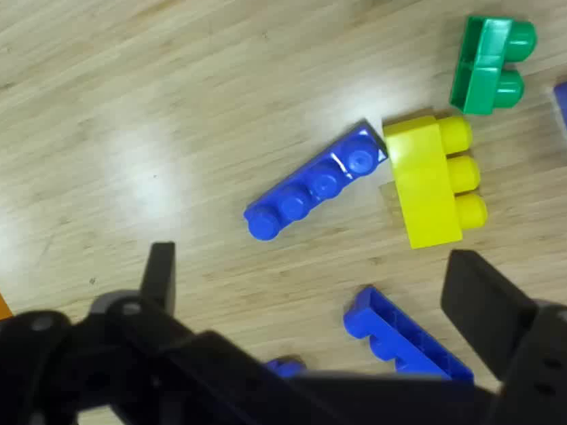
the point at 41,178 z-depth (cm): 47
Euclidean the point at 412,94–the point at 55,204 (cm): 35
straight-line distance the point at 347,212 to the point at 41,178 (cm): 30
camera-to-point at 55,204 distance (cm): 48
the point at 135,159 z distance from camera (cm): 45
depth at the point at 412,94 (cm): 40
